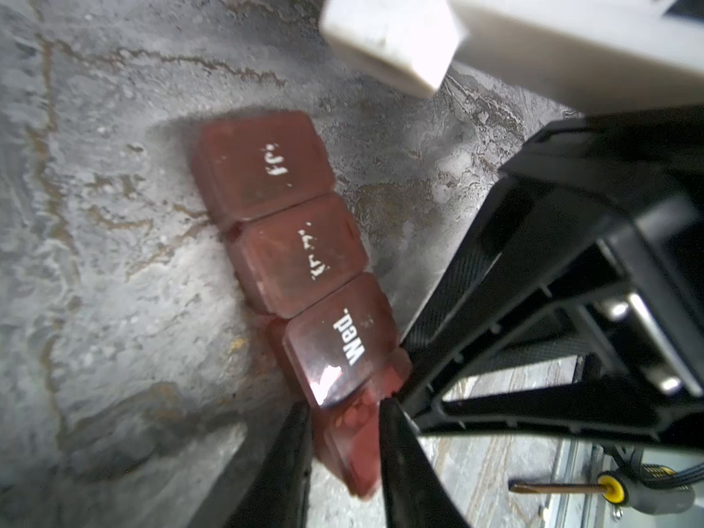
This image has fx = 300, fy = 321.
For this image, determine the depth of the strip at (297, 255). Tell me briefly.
Depth: 8.8cm.
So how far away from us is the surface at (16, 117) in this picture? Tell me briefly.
Somewhere near 7.4cm.
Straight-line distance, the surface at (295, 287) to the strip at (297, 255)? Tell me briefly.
My estimate is 0.9cm.
